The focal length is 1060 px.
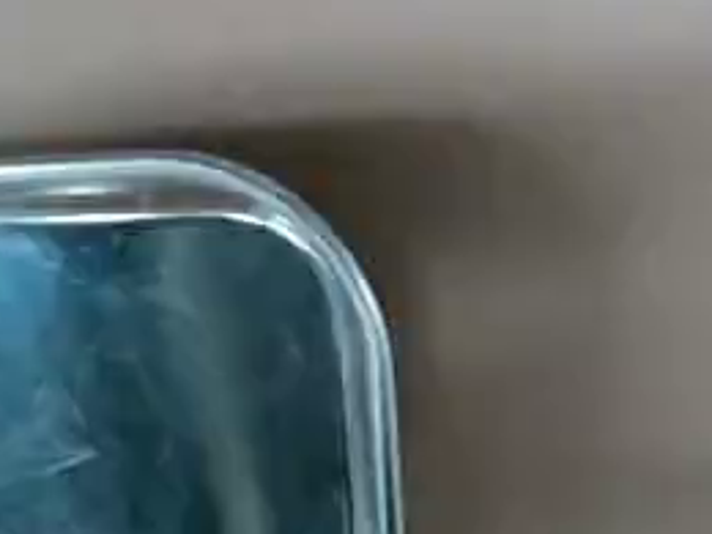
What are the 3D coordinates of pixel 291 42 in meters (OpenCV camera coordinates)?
(-0.009, -0.034, 0.163)

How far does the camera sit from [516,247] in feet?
0.539

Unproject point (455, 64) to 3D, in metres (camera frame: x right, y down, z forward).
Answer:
(0.015, -0.030, 0.159)

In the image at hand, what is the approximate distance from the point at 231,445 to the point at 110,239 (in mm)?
36

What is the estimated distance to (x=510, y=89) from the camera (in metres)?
0.158

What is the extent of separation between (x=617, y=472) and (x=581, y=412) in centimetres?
1.2

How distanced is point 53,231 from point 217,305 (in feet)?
0.084

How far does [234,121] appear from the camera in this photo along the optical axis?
16.8 cm

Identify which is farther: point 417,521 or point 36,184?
point 417,521

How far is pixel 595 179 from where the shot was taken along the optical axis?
15.9cm

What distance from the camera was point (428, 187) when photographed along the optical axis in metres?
0.165

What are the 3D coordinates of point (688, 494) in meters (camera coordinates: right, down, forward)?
(0.054, 0.037, 0.169)

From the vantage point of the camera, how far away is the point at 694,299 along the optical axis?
0.527 feet

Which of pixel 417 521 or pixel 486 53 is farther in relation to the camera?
pixel 417 521

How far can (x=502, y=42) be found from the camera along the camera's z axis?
157mm

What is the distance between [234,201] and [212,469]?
43 millimetres

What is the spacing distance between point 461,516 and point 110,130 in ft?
0.278

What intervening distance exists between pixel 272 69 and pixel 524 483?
78 mm

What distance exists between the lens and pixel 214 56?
0.165 meters

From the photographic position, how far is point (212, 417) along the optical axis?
16.2 centimetres
